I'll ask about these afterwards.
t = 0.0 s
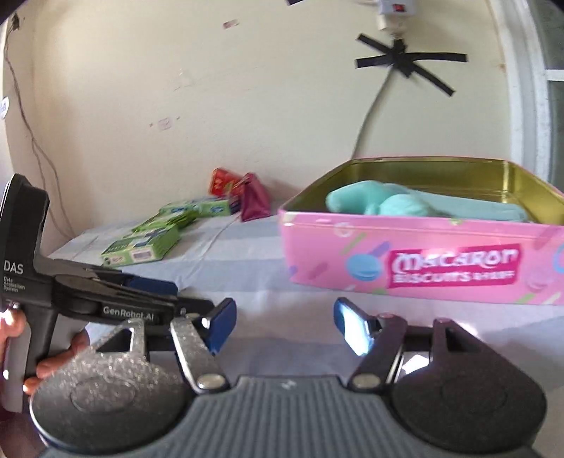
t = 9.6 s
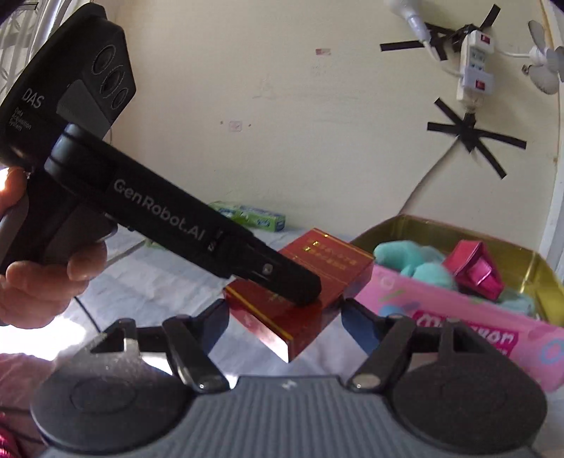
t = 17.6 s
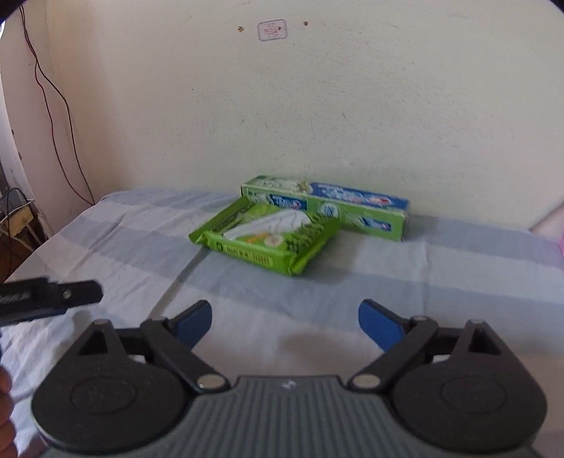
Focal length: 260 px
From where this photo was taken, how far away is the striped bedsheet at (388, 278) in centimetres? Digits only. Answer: 19.7
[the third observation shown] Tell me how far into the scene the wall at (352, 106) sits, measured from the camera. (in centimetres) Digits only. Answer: 24.1
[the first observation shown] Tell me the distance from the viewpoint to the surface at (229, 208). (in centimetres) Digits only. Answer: 49.0
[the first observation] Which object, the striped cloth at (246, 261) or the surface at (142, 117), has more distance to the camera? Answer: surface at (142, 117)
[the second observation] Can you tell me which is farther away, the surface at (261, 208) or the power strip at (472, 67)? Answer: surface at (261, 208)
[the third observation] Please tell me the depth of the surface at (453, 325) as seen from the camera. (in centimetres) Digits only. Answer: 15.0
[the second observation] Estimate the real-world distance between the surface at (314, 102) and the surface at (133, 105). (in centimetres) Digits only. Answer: 56.9
